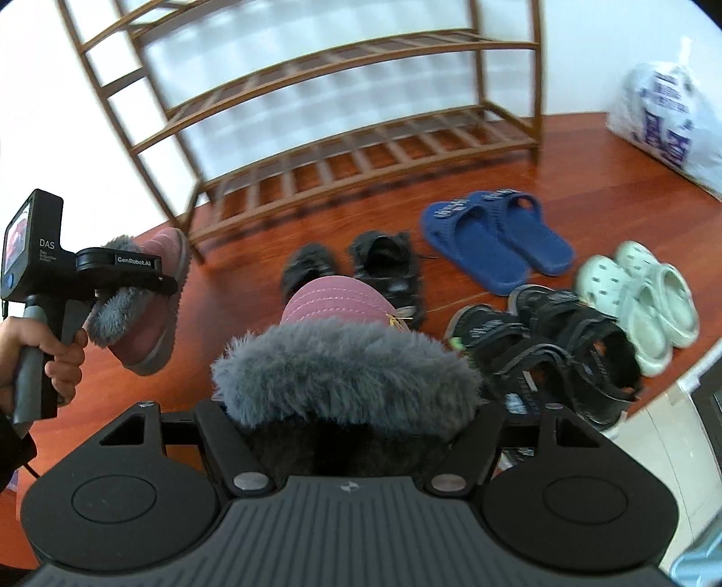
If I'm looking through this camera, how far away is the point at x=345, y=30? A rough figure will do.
The scene depth at the point at x=345, y=30 is 0.50 m.
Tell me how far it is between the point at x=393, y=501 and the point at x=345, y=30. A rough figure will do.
The point at x=345, y=30 lies at a distance from the point at x=393, y=501 of about 0.72 m.
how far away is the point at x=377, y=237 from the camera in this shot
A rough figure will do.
The camera is separated from the point at x=377, y=237 by 0.36 m.
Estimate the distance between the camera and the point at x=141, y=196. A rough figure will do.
The point at x=141, y=196 lies at roughly 0.66 m from the camera.
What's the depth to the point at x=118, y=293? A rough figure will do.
Looking through the camera, the point at x=118, y=293 is about 0.25 m away.
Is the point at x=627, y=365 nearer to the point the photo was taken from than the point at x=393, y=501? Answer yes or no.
no
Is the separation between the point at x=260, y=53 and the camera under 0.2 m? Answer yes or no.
no
